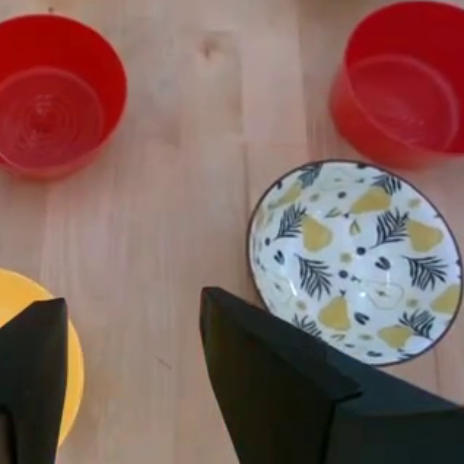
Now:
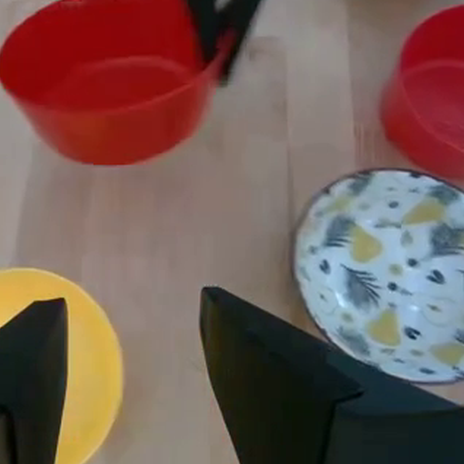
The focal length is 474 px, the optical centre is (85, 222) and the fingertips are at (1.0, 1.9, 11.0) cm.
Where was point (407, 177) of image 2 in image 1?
[354, 168]
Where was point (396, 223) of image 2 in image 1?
[344, 213]
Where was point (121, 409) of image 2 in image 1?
[85, 402]
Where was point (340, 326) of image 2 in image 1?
[295, 314]
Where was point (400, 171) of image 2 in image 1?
[347, 162]
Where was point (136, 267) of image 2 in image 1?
[95, 263]
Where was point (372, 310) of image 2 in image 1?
[324, 297]
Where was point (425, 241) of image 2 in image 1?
[371, 229]
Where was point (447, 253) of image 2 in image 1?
[392, 240]
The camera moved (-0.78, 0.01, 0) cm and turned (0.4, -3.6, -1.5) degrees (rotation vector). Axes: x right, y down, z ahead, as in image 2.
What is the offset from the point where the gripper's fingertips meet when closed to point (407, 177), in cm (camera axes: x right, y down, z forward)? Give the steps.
Match in image 1: (354, 168)
Lens distortion: small, but the parallax is too slight for a reliable depth
Depth by eye ~ 26.9 cm
Right of the camera ~ 18.5 cm
Down from the camera ~ -2.6 cm
From the fingertips = (right, down, depth) - fingertips = (18.5, -2.6, 26.9) - (1.0, 1.9, 11.0) = (17.5, -4.5, 15.9) cm
If I closed now, would that point be between the fingertips? no
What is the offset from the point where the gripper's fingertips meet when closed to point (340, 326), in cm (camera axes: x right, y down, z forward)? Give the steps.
Match in image 1: (295, 314)
Lens distortion: small, but the parallax is too slight for a reliable depth
Depth by eye ~ 28.3 cm
Right of the camera ~ 15.4 cm
Down from the camera ~ 6.2 cm
From the fingertips = (right, down, depth) - fingertips = (15.4, 6.2, 28.3) - (1.0, 1.9, 11.0) = (14.4, 4.3, 17.3) cm
If I closed now, would that point be between the fingertips? no
